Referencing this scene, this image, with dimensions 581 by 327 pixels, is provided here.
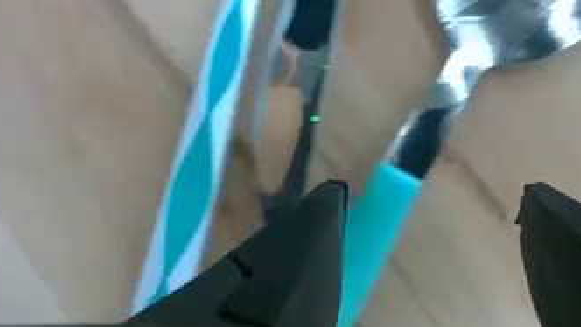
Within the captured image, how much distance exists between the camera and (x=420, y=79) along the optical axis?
0.391 ft

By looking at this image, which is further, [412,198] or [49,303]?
[49,303]

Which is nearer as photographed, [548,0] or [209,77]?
[548,0]

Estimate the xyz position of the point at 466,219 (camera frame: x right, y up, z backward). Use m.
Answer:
(0.038, -0.012, -0.121)

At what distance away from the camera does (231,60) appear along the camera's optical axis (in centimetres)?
12.2

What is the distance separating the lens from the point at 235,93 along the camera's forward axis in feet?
0.401

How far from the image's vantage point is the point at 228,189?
0.131 metres

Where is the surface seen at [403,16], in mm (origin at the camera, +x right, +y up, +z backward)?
(24, 32, -119)

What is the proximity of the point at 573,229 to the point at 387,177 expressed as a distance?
0.139 ft

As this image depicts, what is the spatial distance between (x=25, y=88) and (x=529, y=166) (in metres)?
0.113

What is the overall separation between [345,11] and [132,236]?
6.9 cm

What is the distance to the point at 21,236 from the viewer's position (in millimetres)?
143

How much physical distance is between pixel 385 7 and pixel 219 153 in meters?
0.047

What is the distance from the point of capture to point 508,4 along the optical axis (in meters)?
0.105

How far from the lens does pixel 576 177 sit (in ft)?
0.375

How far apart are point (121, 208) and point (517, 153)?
0.291 ft

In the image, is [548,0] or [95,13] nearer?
[548,0]

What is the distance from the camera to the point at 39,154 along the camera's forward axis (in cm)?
14.0

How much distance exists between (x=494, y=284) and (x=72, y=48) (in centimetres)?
10.7

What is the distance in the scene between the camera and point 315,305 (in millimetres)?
84

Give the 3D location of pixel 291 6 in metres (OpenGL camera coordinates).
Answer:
(0.000, 0.034, -0.122)
